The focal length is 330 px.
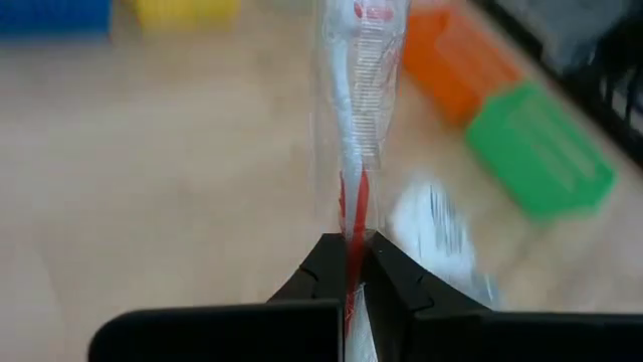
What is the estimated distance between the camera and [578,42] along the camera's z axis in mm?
569

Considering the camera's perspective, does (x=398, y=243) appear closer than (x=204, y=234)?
No

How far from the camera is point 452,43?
16.42 inches

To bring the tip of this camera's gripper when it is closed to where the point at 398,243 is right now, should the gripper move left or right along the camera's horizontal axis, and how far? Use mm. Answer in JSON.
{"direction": "right", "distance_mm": 54}

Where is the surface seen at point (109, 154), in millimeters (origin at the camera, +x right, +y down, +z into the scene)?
(-156, -22, 235)

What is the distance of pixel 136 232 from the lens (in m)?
0.21

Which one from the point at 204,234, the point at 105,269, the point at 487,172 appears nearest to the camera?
the point at 105,269

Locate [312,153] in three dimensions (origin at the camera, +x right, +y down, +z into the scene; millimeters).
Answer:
(-10, -29, 302)

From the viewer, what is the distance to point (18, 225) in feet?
0.64

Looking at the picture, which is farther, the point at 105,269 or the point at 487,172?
the point at 487,172

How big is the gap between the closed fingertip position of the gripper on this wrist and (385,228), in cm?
18.4

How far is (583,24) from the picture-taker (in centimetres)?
56.9

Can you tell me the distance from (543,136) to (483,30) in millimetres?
278

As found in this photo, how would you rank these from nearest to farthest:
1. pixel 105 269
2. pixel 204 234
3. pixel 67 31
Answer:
pixel 105 269
pixel 204 234
pixel 67 31

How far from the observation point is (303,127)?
12.35 inches

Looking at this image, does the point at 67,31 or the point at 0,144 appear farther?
the point at 67,31

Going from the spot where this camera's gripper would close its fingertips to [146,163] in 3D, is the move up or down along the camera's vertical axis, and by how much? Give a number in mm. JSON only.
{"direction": "up", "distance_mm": 35}

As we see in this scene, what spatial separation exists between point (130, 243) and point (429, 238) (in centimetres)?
23.8

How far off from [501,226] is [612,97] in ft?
1.35

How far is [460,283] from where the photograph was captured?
282 millimetres

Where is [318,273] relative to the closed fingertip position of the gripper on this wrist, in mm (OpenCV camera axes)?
(-11, 1, -35)

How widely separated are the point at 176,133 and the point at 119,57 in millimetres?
91

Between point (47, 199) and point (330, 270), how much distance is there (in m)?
0.22

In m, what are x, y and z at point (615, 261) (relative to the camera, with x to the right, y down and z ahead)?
(0.345, 0.092, 0.382)

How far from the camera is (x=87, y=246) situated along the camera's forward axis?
201 millimetres

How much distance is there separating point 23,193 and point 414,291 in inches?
9.82

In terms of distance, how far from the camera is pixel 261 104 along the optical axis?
0.31 m
